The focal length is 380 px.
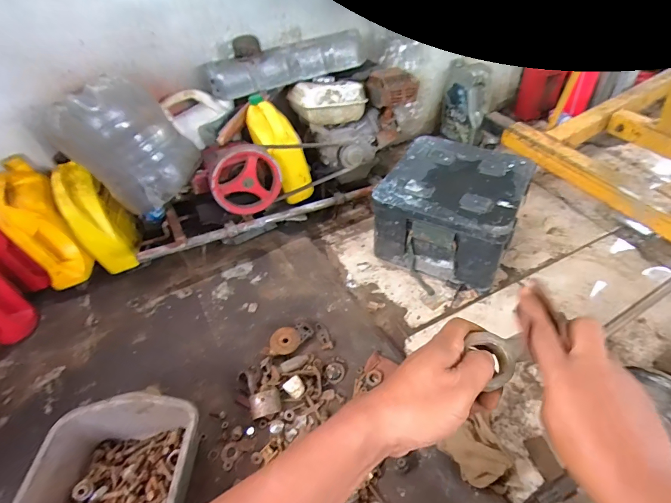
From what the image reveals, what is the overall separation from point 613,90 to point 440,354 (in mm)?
1647

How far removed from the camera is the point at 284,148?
1.004 m

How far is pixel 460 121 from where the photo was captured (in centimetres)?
135.7

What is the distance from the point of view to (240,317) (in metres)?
0.977

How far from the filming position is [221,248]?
1187 mm

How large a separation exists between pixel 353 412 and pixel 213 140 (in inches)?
39.15

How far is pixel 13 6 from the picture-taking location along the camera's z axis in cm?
72.7

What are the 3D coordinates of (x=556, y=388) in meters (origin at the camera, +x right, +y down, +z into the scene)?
(0.168, 0.104, 0.271)

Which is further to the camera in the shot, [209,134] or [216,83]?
[209,134]

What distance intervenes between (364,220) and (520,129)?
600mm

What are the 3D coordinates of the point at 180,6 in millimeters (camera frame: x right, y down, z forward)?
(-344, -550, 880)

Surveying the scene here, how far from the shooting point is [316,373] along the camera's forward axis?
852 mm

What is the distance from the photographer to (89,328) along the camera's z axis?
0.976 m

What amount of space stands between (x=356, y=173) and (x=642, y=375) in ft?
2.823

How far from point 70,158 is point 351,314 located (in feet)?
2.433

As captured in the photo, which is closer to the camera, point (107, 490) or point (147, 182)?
point (107, 490)

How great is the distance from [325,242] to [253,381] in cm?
47.5

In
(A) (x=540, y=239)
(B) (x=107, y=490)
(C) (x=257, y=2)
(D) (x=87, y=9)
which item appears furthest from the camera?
(A) (x=540, y=239)

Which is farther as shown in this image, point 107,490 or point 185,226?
point 185,226

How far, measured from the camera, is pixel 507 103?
1499 mm

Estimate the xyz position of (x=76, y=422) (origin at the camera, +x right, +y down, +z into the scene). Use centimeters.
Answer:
(-45.1, 30.2, 70.6)

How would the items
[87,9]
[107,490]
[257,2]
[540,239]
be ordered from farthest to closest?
[540,239] > [257,2] > [87,9] > [107,490]

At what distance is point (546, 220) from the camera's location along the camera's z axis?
3.695 ft
